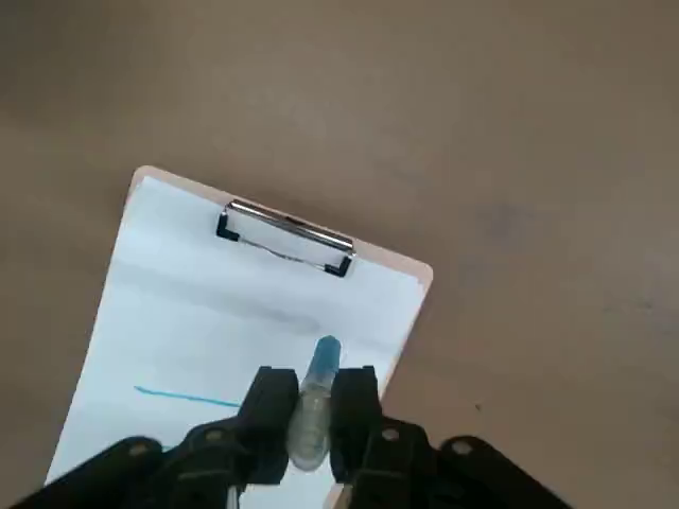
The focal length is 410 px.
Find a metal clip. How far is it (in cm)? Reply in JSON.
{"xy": [285, 235], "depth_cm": 28.8}
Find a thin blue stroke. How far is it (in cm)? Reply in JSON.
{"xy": [186, 397], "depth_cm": 30.9}
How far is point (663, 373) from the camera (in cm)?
35.2
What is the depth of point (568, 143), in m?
0.300
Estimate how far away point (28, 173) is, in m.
0.269
